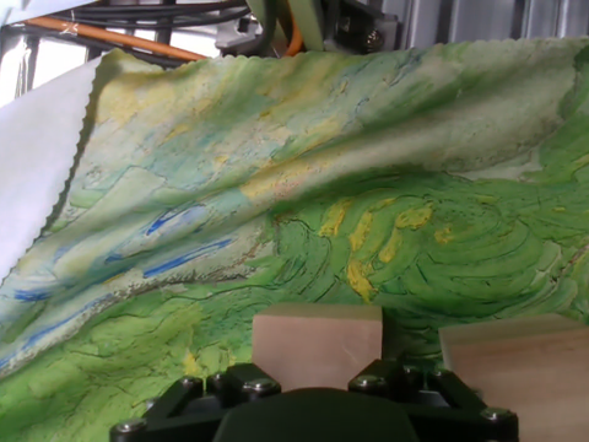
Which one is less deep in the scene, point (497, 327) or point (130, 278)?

point (497, 327)

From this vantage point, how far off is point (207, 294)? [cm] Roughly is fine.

31 centimetres

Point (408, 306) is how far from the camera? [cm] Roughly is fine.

30 centimetres

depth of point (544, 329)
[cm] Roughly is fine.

24 centimetres

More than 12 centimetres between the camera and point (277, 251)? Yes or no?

yes

